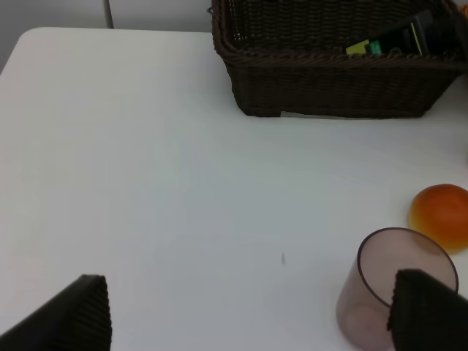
Operator: Forward distance along the gripper's axis, fingertips to the translucent cup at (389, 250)?
a: 276mm
b: 186mm
Robot: b
Operator: State whether the translucent cup appears left or right of the gripper.
a: right
b: left
Robot: a
